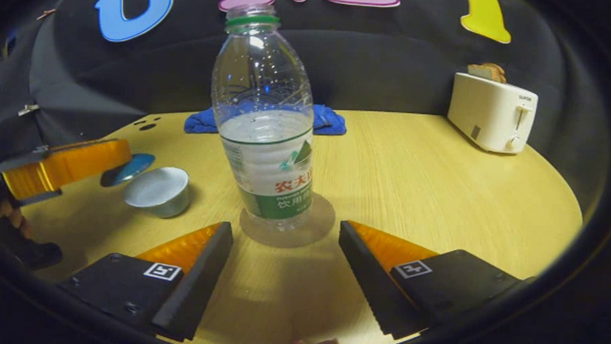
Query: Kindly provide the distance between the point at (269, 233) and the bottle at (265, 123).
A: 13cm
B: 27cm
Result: A
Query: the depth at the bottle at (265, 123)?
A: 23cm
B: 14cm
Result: B
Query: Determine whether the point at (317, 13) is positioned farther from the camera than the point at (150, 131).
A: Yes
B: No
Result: B
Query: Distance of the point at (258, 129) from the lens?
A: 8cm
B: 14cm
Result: B
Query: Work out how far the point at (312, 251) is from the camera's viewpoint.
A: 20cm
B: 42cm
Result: A
